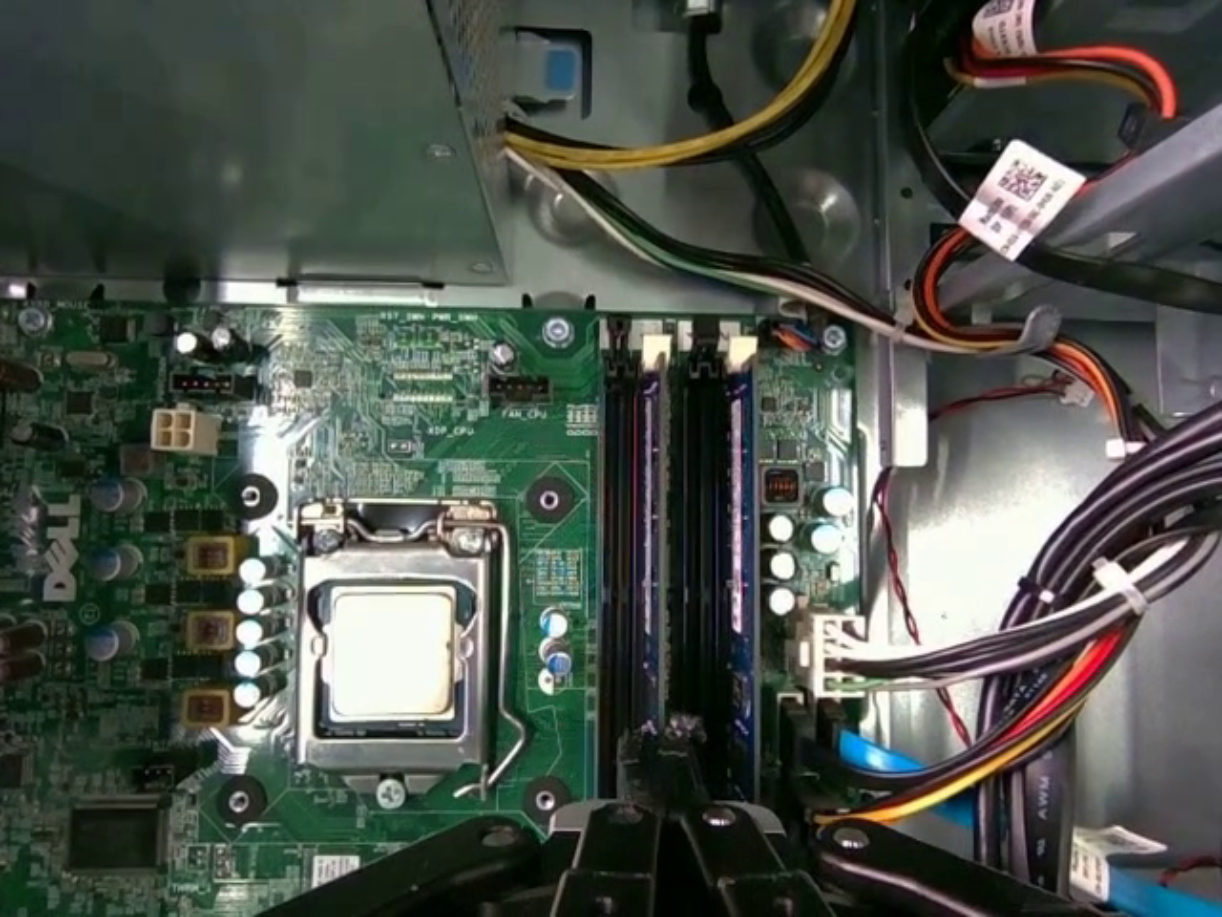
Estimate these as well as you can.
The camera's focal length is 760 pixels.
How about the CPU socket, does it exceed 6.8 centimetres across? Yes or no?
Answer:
No.
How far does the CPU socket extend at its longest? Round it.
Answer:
7 centimetres.
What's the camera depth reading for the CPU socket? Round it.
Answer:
18 centimetres.
